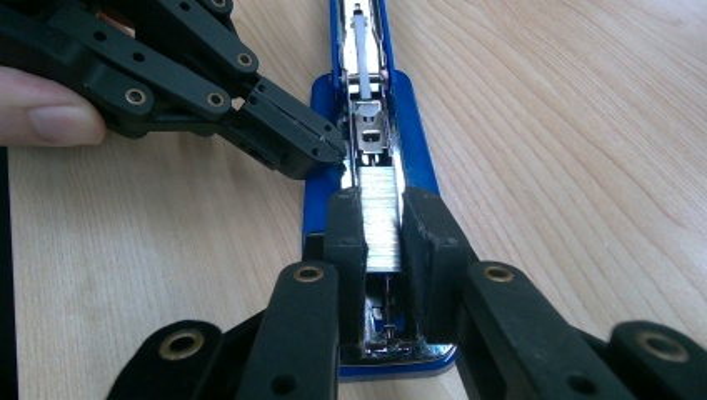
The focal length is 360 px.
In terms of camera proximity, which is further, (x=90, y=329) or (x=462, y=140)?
(x=462, y=140)

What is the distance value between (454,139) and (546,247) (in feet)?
0.203

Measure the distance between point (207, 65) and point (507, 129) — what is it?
134mm

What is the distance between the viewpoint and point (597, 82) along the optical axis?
0.185 m

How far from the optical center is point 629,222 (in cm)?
15.1

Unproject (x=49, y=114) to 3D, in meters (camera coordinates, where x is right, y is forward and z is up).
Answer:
(-0.084, 0.099, 0.024)

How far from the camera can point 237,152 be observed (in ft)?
0.560

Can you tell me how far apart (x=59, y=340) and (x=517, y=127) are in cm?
21.2

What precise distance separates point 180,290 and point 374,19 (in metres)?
0.141

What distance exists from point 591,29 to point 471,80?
0.082m

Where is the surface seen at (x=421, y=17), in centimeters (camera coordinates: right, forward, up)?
(4.0, 20.9, 10.6)

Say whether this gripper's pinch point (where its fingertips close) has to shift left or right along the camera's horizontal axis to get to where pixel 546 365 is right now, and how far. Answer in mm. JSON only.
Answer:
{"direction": "right", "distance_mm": 17}

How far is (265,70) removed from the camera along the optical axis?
0.193 m

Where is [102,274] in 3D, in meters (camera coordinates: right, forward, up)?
(-0.102, 0.146, -0.030)

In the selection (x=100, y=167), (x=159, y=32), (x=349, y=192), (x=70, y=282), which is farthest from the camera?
(x=100, y=167)

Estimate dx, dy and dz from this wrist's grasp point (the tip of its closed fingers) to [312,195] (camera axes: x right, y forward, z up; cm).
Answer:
(-2.5, 3.1, 0.8)

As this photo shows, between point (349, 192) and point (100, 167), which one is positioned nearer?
point (349, 192)

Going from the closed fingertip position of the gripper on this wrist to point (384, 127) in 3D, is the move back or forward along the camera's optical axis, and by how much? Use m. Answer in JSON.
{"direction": "forward", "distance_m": 0.020}

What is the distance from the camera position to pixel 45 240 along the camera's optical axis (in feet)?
0.502

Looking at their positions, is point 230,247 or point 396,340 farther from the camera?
point 230,247

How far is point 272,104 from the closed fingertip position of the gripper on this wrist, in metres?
0.054

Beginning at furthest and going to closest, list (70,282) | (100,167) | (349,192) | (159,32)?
1. (100,167)
2. (70,282)
3. (159,32)
4. (349,192)

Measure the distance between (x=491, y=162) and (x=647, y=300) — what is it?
79mm

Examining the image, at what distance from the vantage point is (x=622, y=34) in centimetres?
20.0

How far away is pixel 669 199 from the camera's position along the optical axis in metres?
0.155

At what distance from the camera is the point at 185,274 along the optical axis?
14.5 centimetres

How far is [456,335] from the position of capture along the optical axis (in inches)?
3.03
